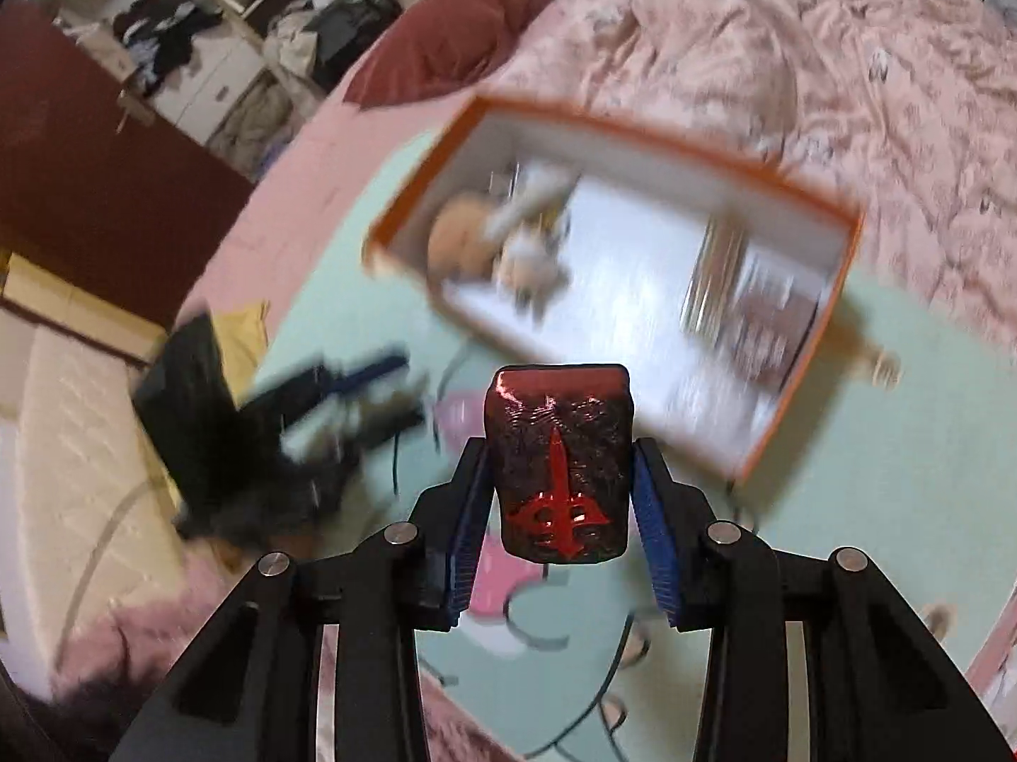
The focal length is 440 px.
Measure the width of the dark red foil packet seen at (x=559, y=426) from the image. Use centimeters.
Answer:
That'd be about 3.7 cm.
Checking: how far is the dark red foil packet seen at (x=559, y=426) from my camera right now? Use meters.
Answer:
I'd say 0.106 m.
